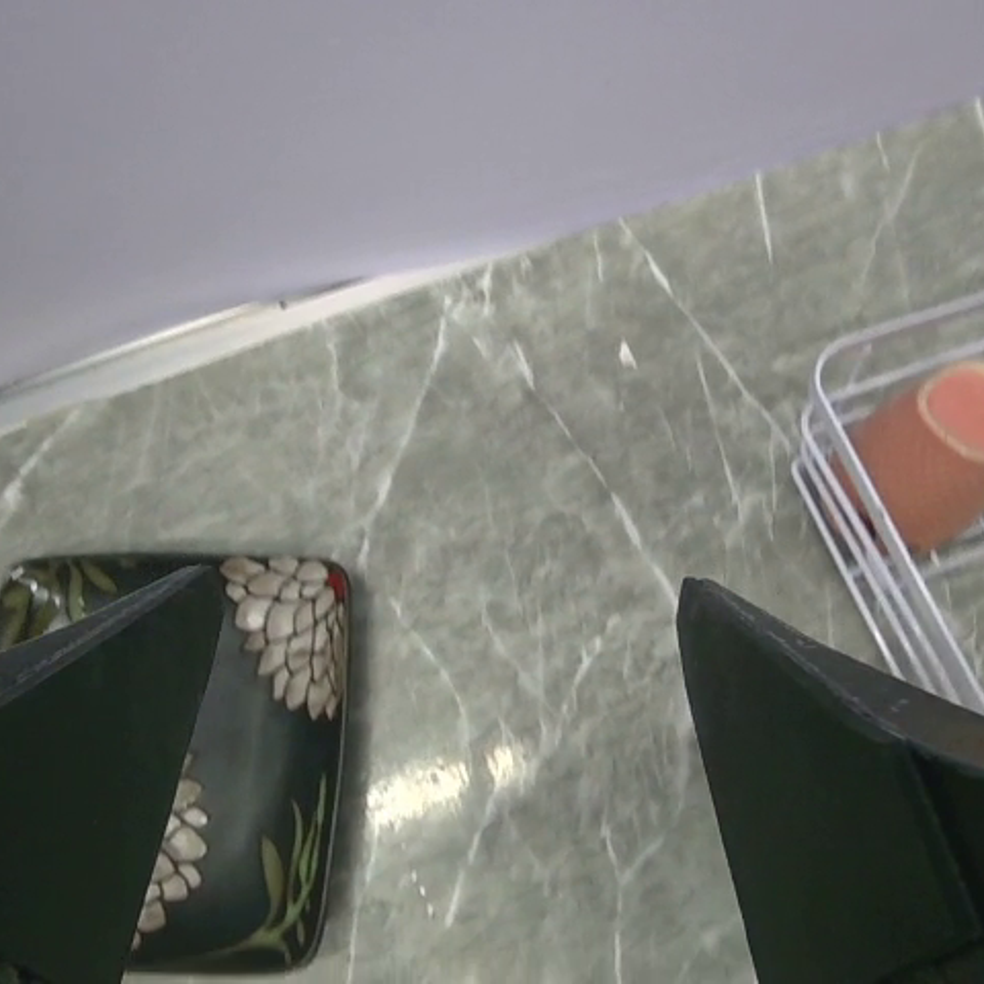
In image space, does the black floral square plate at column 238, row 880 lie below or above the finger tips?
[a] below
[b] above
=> [a] below
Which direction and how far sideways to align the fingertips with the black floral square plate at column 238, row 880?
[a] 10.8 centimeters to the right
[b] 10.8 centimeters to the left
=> [b] 10.8 centimeters to the left
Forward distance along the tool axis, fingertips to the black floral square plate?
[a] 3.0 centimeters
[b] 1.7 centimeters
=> [b] 1.7 centimeters
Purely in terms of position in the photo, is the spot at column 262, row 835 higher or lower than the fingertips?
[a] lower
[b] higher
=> [a] lower
